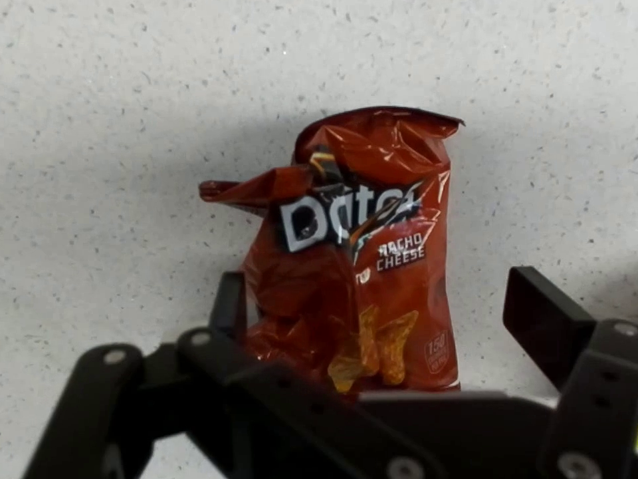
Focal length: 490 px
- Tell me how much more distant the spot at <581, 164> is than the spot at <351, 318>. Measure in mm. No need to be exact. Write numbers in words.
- Fifty millimetres.
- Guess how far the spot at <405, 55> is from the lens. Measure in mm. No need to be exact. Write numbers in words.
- Two hundred ten millimetres.
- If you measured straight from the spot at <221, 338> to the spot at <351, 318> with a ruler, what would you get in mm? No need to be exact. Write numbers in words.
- Seventy-three millimetres.
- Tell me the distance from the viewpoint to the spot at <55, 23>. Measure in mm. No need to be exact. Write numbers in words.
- Two hundred three millimetres.
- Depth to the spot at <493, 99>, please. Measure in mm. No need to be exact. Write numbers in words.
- Two hundred eighteen millimetres.
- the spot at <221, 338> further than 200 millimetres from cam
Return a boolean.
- False
